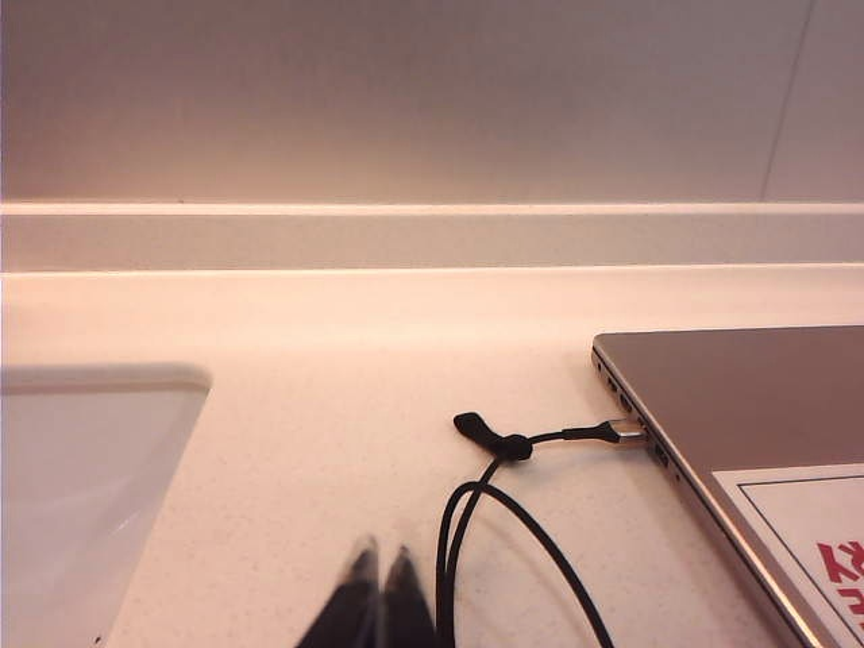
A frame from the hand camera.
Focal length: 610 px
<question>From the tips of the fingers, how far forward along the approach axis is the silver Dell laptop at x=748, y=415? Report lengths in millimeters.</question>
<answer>179</answer>
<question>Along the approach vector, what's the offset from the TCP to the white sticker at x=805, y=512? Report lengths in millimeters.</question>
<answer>113</answer>
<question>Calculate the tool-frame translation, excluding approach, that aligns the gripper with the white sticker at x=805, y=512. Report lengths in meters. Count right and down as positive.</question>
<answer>[+0.150, +0.102]</answer>
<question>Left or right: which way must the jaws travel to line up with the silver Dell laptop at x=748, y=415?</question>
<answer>right</answer>
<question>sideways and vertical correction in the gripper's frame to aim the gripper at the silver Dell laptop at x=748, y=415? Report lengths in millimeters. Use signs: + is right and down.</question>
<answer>[+157, +105]</answer>
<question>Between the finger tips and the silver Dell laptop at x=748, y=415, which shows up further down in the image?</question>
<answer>the finger tips</answer>
